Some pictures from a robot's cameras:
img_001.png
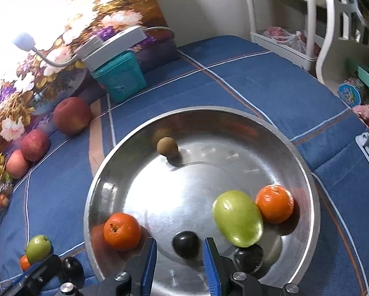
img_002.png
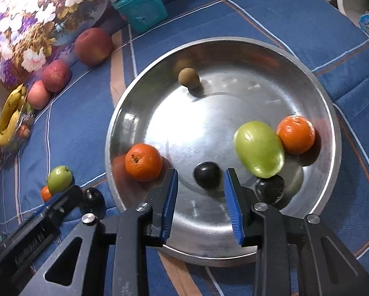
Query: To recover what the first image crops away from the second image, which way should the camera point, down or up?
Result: down
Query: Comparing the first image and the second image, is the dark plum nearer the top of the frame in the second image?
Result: yes
